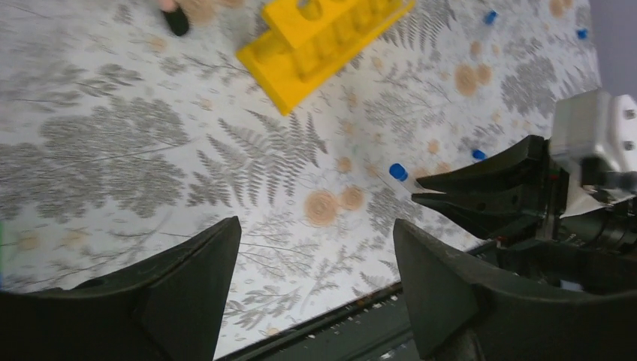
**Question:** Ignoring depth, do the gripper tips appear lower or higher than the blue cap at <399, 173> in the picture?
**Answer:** In the picture, the gripper tips appear lower than the blue cap at <399, 173>.

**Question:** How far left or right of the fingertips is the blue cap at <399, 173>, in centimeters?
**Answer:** Looks like 7.2 cm to the right.

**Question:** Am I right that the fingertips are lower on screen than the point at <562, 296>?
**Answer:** No.

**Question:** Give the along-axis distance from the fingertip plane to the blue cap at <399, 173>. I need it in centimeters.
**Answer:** 11.0 cm more.

